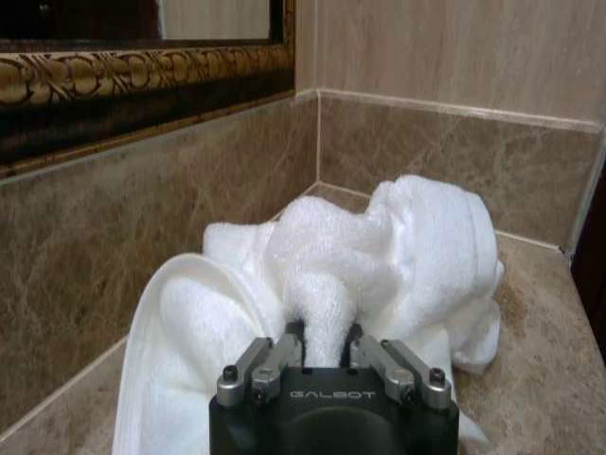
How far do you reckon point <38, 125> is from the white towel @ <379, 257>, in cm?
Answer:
Approximately 22.6 centimeters.
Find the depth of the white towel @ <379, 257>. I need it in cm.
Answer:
Approximately 21.0 centimeters.
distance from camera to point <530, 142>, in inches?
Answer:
Approximately 15.2 inches.
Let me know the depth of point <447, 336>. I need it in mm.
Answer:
Approximately 219 millimeters.
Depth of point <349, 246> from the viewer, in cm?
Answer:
Approximately 19.9 centimeters.
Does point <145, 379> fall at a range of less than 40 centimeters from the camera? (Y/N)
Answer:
Y.
